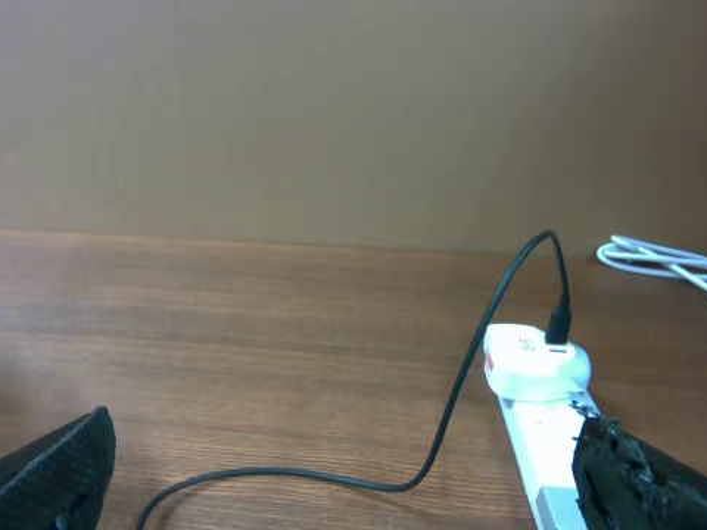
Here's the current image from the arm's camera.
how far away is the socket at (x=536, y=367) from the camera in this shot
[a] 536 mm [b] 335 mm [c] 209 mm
b
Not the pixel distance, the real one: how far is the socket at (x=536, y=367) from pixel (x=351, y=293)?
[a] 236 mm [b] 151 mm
a
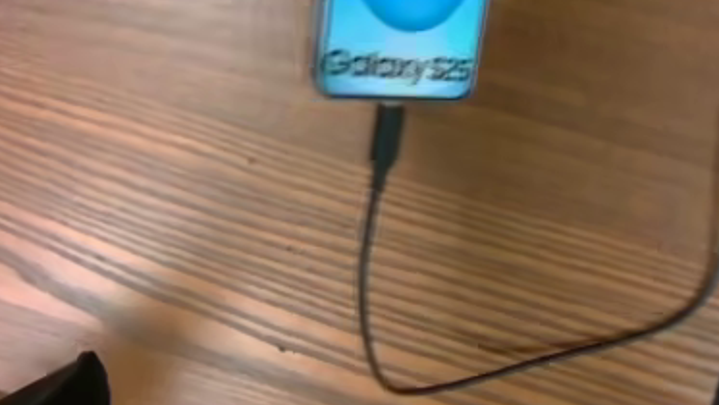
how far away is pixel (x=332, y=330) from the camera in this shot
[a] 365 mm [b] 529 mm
a
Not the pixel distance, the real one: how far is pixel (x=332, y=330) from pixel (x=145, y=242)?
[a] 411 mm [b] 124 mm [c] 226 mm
b
